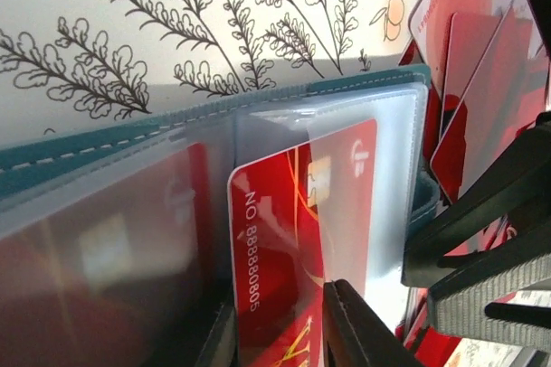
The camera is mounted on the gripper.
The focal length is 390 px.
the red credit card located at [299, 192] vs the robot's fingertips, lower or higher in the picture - Higher.
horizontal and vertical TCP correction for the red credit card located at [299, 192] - Right 0.3 cm, up 2.6 cm.
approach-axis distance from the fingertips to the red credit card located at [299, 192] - 0.7 cm.
